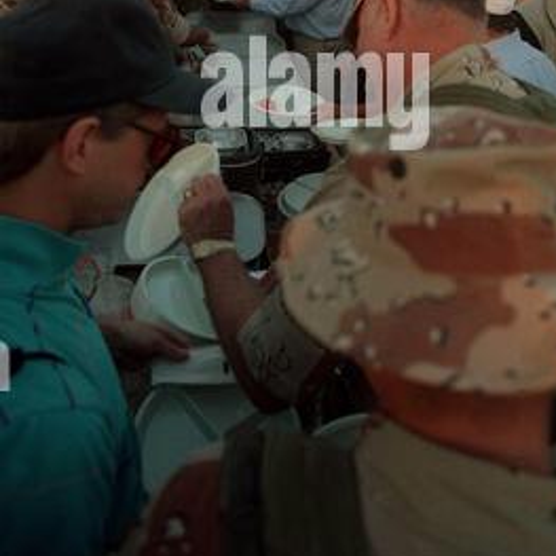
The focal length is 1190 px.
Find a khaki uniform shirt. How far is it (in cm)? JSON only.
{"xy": [468, 510], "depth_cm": 186.4}
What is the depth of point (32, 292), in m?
2.203
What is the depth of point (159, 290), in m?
2.679
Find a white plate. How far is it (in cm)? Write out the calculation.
Pixel: (184, 425)
Edge pixels: (142, 457), (237, 387)
Size in the image = sqrt((237 - 142)**2 + (457 - 387)**2) = 118 px
True size ~ 24.8 cm
Depth = focal length * true size / size in the image = 1190 * 24.8 / 118 = 250.1 cm
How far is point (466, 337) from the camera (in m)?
1.868
